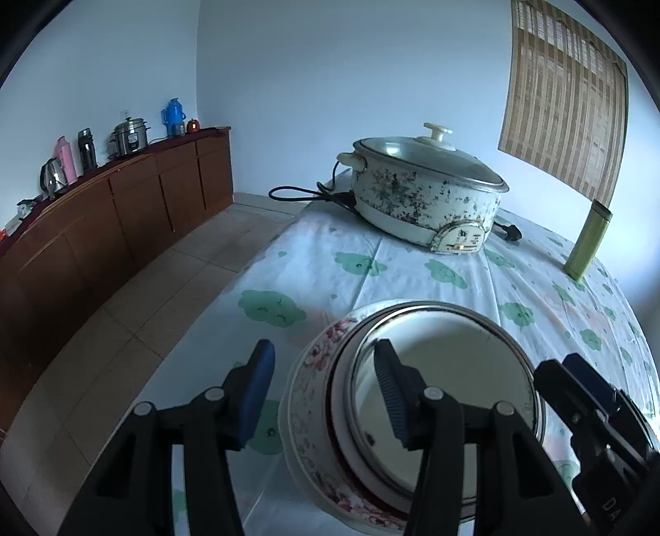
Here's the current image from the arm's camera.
the brown sideboard at 124,215 depth estimate (centimeters) = 121.9
the outer bowl at 314,371 depth estimate (centimeters) = 15.8
the speckled electric pot at 429,198 depth estimate (centimeters) = 30.1
